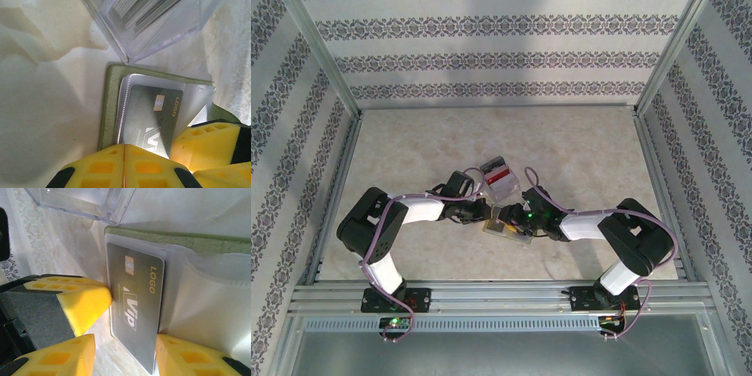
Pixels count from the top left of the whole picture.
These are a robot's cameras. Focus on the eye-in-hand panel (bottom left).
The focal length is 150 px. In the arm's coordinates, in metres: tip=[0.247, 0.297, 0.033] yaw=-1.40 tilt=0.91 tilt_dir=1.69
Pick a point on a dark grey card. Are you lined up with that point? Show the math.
Dark grey card: at (137, 305)
Where the gripper would land if lowered straight down: (143, 332)
Offset right in the picture ≈ -0.005 m
Offset up in the picture ≈ 0.017 m
Picture right, in the arm's axes = (cos(yaw), sin(yaw)) = (cos(-1.40), sin(-1.40)) = (0.170, -0.985)
Picture up, in the arm's axes = (-sin(yaw), cos(yaw)) = (0.985, 0.170)
Move = offset right · picture right + offset up · picture up = -0.005 · (0.170, -0.985) + 0.017 · (0.985, 0.170) = (0.016, 0.008) m
New position = tip + move = (0.247, 0.297) + (0.016, 0.008) = (0.263, 0.305) m
Distance to move = √(0.016² + 0.008²) = 0.018 m
Lined up (within 0.02 m)? 0.018 < 0.02, so yes
